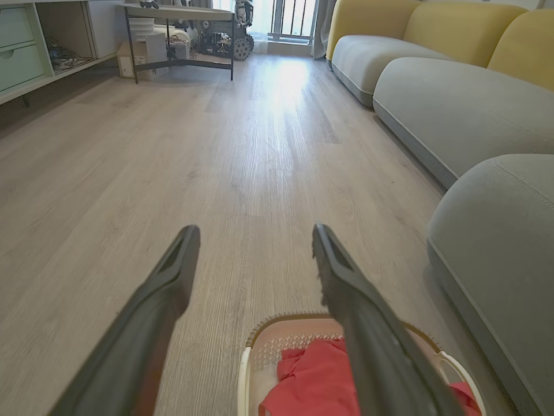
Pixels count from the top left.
What's the camera depth reading for the point at (156, 82)?
A) 2.0 meters B) 3.0 meters
=> A)
Camera-wise, the point at (184, 30) or the point at (505, 395), which is closer?
A) the point at (505, 395) B) the point at (184, 30)
=> A)
Checking: how far is the point at (48, 391) from my camera right now?
A) 0.4 meters B) 0.2 meters C) 0.1 meters
=> A)
Answer this for the image: the point at (511, 364) closer to the camera than the point at (226, 104)?
A) Yes B) No
=> A)
Looking at this photo, what's the depth of the point at (234, 115)?
A) 1.1 meters B) 1.6 meters
=> B)
